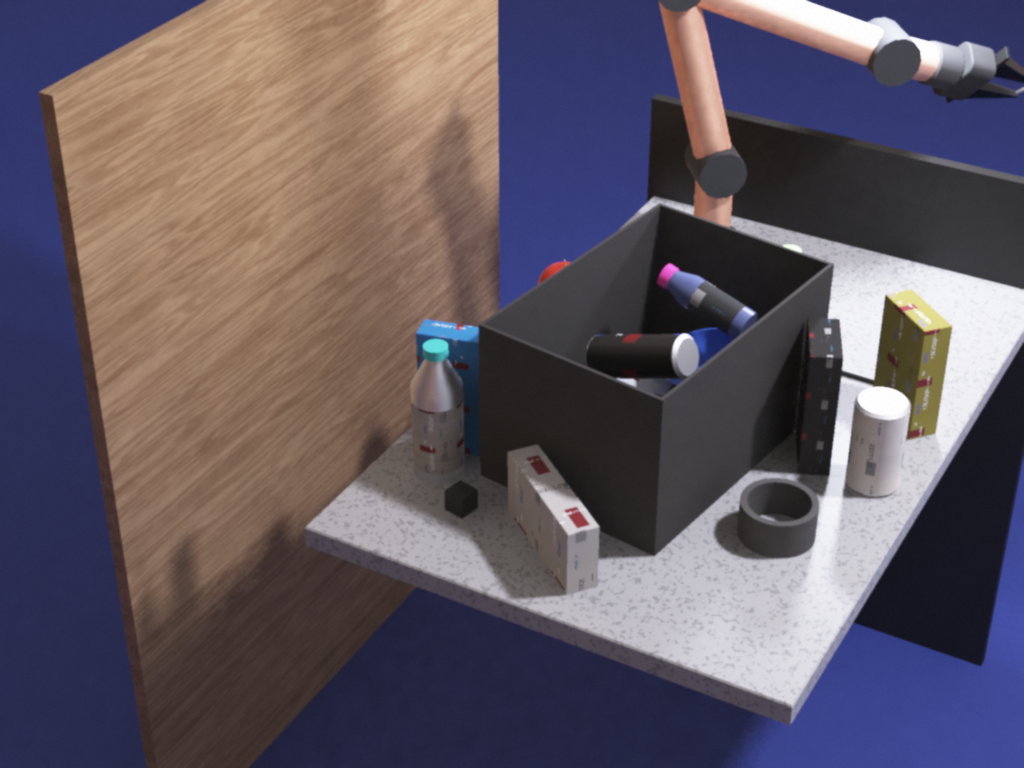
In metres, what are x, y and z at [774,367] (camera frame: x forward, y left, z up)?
(2.202, -0.319, 0.020)

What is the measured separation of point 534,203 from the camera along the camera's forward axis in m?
4.34

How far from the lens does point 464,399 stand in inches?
88.01

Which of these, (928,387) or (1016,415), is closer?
(928,387)

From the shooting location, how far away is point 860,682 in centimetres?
296.4

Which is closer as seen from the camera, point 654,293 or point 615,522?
point 615,522

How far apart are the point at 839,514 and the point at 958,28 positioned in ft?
11.12

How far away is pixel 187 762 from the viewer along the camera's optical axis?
2640 millimetres

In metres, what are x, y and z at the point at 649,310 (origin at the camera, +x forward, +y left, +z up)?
(2.443, -0.186, 0.099)

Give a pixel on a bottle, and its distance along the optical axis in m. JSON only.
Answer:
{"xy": [707, 301], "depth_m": 2.242}

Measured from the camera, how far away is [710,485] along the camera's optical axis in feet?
7.12

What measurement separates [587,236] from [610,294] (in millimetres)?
1880

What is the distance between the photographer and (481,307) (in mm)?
3088

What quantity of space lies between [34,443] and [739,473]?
1.77m

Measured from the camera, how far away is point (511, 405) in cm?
215.0

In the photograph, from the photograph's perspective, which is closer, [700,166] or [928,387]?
[928,387]

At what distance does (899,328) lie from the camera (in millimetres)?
2272

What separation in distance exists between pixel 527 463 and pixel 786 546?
0.32 m
